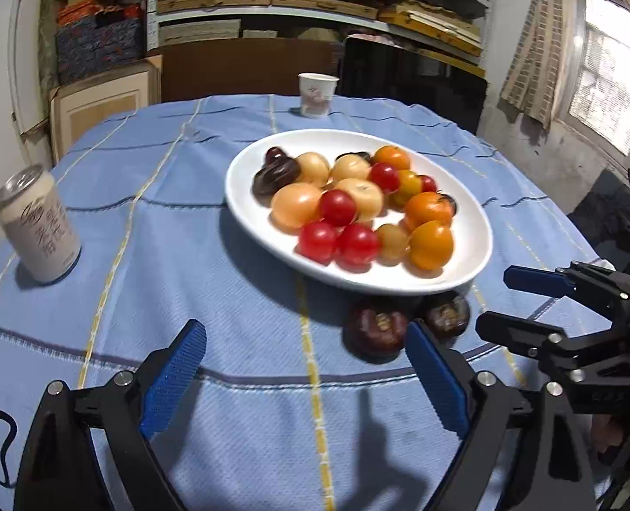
The blue tablecloth seen at (221,313) sits 16.9 cm from the camera.
The distance from the camera to the paper cup seen at (318,92) is 42.9 cm.
For point (434,323) versus point (229,150), the deeper object is point (229,150).
The camera sees point (462,374) at a depth of 7.4 cm.
Point (462,374) lies at a distance from the paper cup seen at (318,92) of about 49.0 cm.
